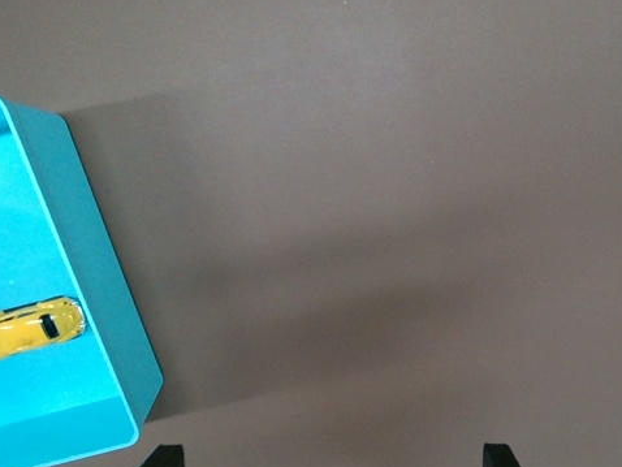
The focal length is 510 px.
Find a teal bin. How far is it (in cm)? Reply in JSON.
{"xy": [29, 242], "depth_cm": 51.5}
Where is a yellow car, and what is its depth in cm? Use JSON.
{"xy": [29, 327], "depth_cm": 50.1}
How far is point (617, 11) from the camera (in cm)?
49.3
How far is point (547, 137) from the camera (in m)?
0.52
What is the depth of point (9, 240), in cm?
51.3
